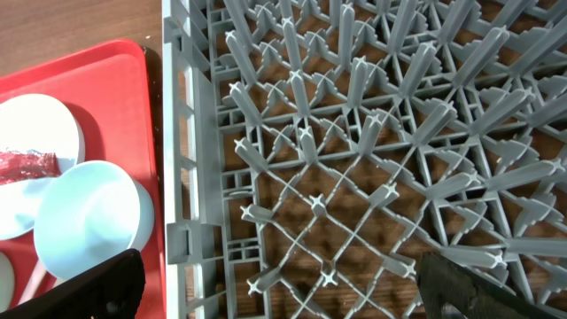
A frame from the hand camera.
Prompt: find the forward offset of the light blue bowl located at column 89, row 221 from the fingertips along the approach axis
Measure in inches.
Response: 8

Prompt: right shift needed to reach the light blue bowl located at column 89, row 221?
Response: nope

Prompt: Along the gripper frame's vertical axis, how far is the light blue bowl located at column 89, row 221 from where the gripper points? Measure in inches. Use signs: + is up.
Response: -5

